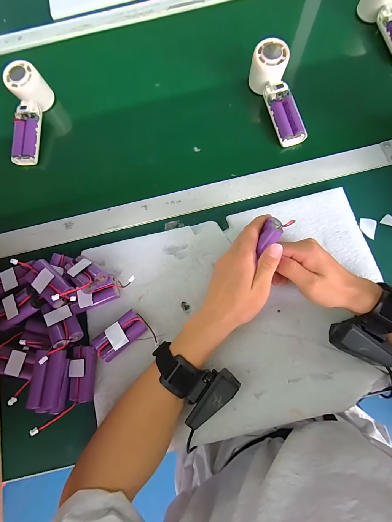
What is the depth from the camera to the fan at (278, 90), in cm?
40.3
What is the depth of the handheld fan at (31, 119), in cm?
42.6
